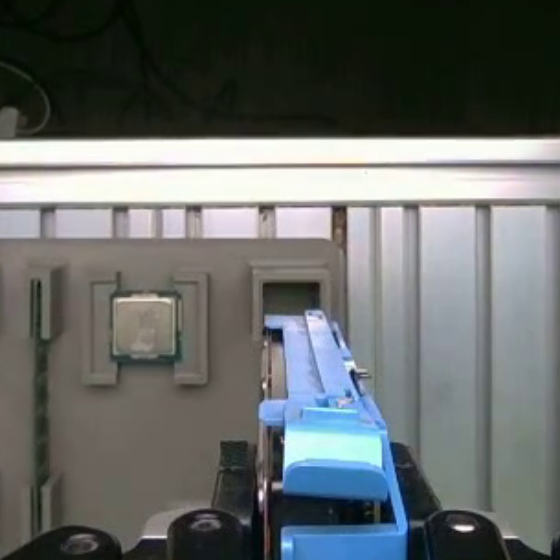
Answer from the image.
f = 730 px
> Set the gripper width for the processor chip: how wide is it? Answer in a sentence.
My estimate is 0.034 metres.
